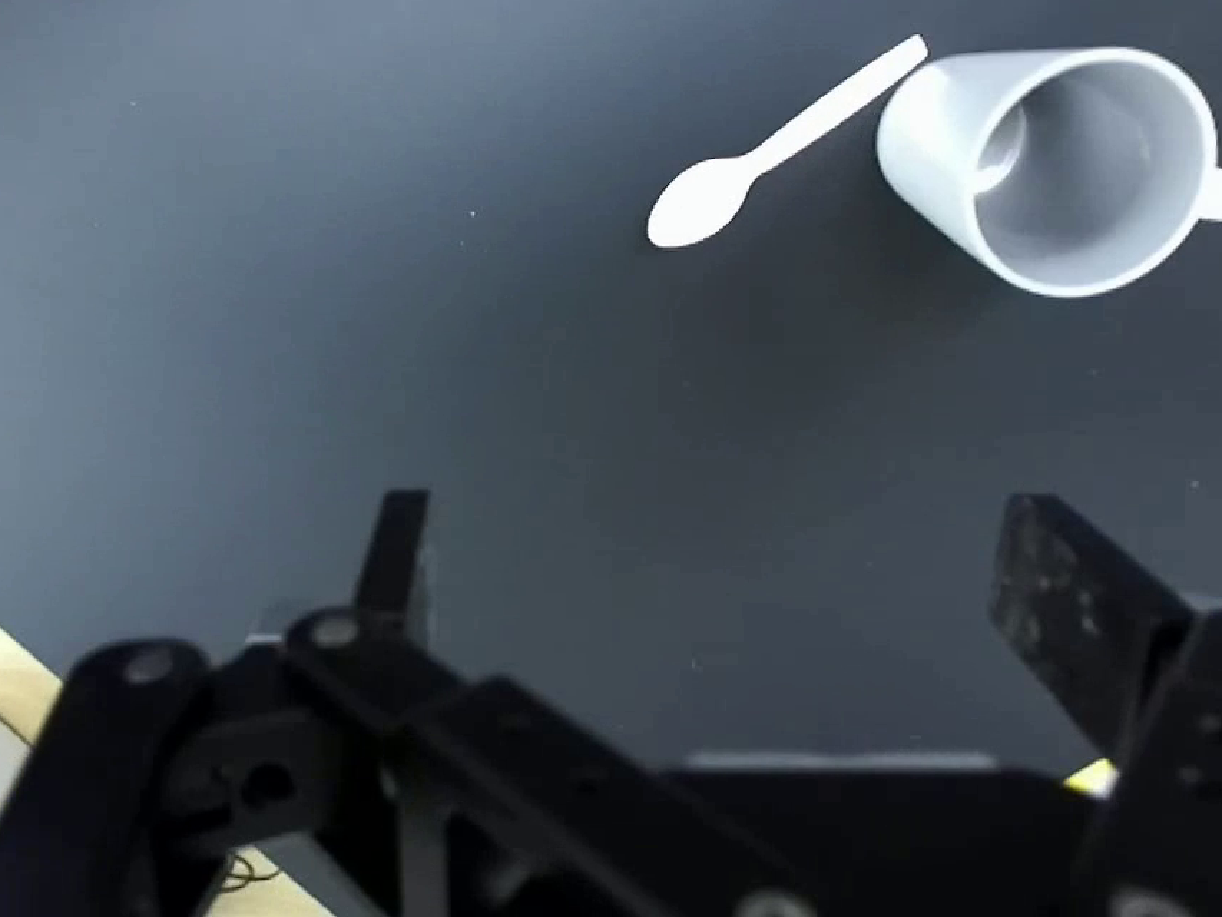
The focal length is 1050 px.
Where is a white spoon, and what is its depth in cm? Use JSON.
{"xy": [701, 198], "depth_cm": 49.3}
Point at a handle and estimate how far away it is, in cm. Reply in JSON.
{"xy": [893, 66], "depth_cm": 47.2}
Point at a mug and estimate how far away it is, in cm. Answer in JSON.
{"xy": [1045, 145], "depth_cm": 46.6}
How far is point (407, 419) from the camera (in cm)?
54.3
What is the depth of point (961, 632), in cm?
58.5
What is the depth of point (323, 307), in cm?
52.1
